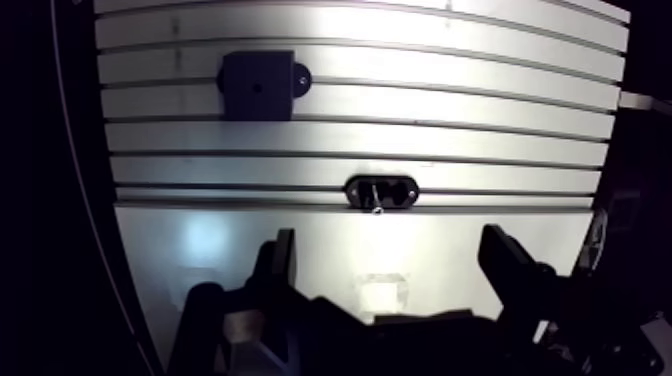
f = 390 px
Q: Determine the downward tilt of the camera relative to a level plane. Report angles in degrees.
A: 66 deg.
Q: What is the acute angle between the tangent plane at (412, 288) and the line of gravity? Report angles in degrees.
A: 90 deg.
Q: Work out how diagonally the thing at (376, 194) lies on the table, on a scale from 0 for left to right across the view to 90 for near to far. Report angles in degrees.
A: 1 deg.
